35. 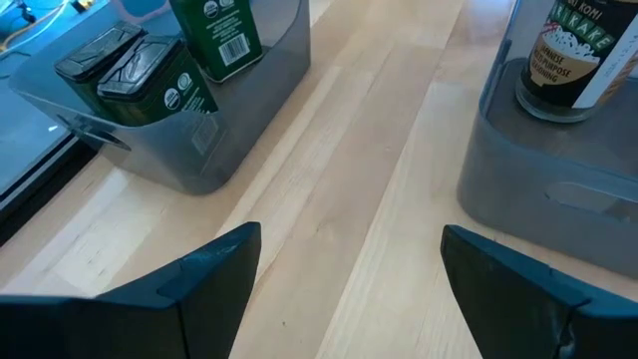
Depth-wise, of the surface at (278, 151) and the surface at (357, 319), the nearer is the surface at (357, 319).
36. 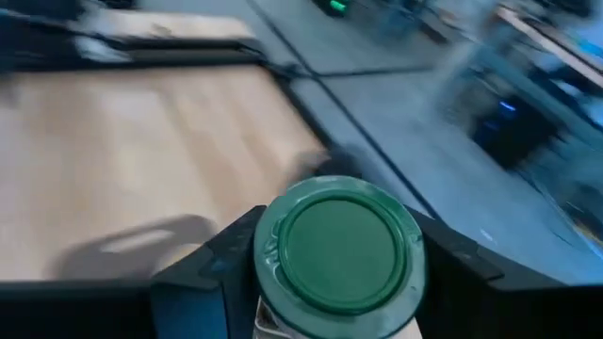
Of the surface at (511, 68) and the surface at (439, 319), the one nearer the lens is the surface at (439, 319).
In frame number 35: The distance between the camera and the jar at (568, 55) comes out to 0.199 m.
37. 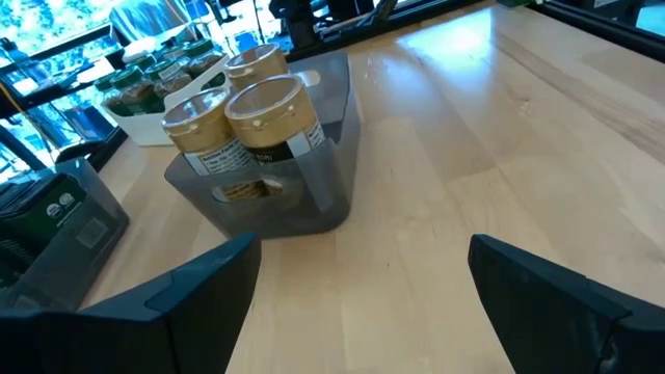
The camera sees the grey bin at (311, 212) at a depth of 0.261 m.
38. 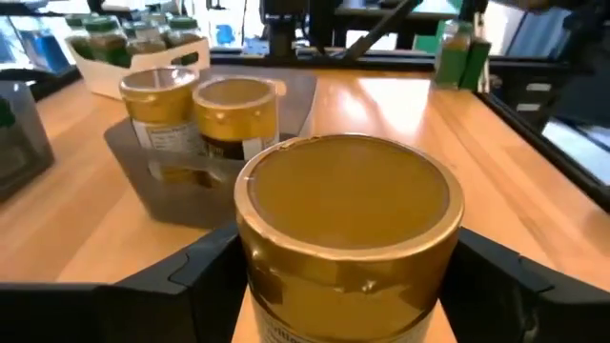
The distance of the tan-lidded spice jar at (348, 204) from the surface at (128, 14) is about 1.856 m.
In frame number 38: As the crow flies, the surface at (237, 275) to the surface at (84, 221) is 0.252 m.
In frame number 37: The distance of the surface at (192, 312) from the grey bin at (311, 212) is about 0.196 m.
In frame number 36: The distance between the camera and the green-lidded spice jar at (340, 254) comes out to 0.078 m.
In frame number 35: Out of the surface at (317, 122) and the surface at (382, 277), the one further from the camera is the surface at (317, 122).
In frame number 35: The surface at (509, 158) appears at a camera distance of 0.146 m.
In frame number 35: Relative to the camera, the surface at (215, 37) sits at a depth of 0.269 m.
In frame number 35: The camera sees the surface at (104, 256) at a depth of 0.218 m.
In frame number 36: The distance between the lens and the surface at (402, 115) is 2.485 m.
